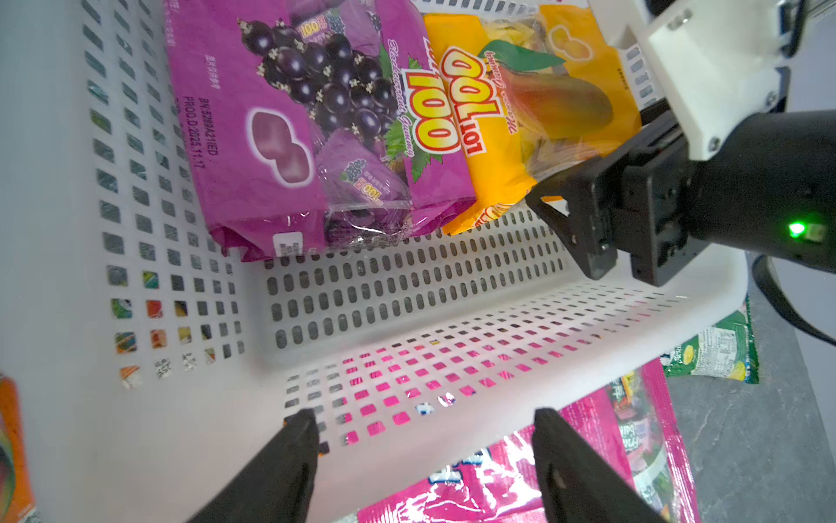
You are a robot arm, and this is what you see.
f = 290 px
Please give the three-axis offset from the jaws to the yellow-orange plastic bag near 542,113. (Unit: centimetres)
Right: 8.0 cm / up: 8.0 cm / forward: 15.0 cm
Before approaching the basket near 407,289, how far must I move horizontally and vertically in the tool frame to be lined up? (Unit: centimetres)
Left: 1.0 cm / down: 2.9 cm
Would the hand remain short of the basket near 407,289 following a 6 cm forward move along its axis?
Yep
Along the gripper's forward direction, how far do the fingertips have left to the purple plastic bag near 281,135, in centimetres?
9.3 cm
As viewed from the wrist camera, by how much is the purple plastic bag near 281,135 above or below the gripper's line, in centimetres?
Up: 7.3 cm
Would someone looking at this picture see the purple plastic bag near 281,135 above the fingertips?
Yep
